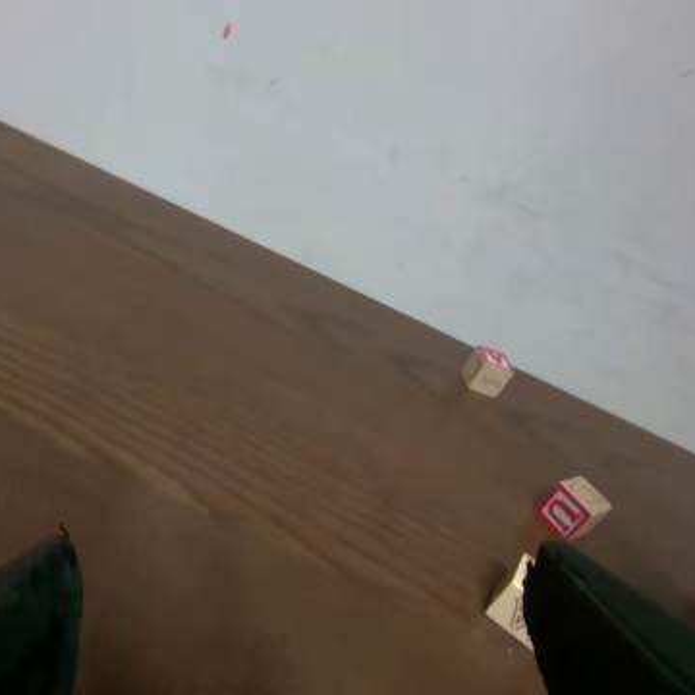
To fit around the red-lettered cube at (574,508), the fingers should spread 3.9 cm.
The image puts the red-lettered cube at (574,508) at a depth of 41.4 cm.
